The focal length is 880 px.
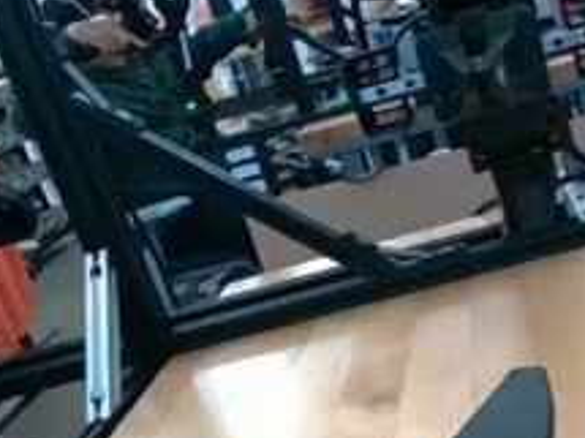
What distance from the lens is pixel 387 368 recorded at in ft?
2.047

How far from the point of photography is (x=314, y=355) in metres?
0.706

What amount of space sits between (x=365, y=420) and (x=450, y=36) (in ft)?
0.812

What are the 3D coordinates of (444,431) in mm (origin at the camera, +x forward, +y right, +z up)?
(505, 88, -123)

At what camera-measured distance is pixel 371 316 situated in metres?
0.742

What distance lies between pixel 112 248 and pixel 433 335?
301 millimetres

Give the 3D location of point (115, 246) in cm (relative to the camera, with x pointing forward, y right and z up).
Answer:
(80.7, -14.4, -2.4)

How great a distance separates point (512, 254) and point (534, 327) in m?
0.154

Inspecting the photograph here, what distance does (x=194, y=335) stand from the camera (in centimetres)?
83.1

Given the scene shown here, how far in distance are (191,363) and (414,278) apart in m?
0.203

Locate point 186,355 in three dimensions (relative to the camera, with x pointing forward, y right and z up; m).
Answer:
(0.813, -0.088, -0.120)

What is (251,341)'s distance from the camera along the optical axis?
790mm

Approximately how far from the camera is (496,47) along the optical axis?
1.775 feet

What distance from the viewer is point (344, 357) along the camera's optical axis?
2.223 feet

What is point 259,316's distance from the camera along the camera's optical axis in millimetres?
812

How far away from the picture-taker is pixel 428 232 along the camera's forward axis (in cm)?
89.4

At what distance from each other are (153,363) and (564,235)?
380mm
